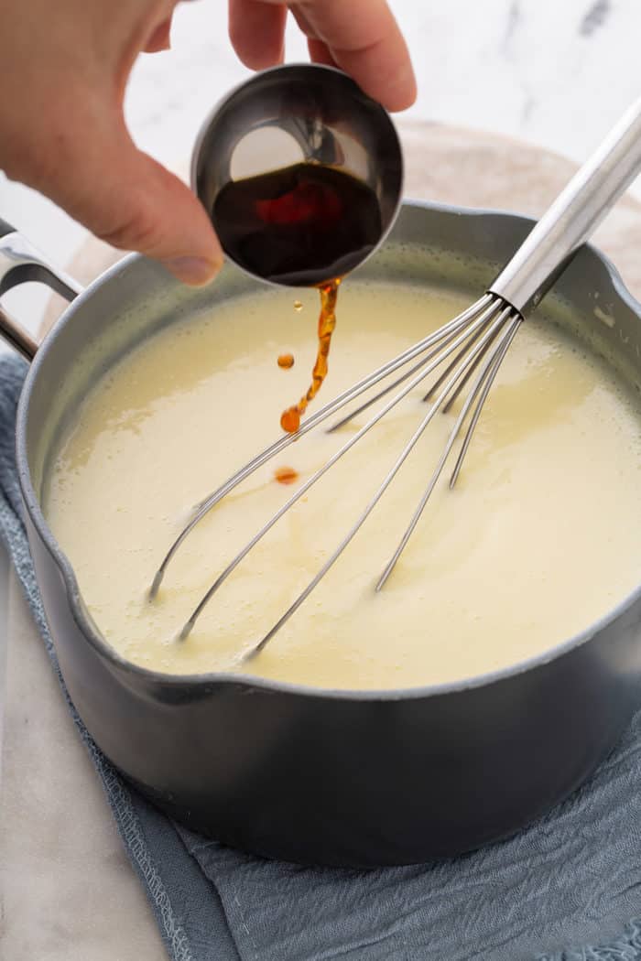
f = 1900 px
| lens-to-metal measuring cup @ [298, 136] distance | 49 centimeters |
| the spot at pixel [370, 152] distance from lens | 49 centimeters |
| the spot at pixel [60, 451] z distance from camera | 56 centimeters |
